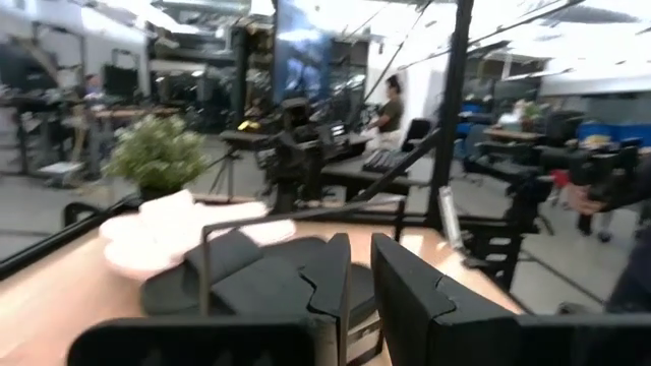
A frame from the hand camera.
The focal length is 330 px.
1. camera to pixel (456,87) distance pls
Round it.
around 73 cm
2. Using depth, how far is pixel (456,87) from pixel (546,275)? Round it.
around 270 cm
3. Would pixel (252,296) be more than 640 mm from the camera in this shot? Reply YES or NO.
NO
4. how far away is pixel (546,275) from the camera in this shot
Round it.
around 273 cm
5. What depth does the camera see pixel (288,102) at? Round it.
around 63 cm
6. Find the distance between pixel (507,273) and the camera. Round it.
around 86 cm
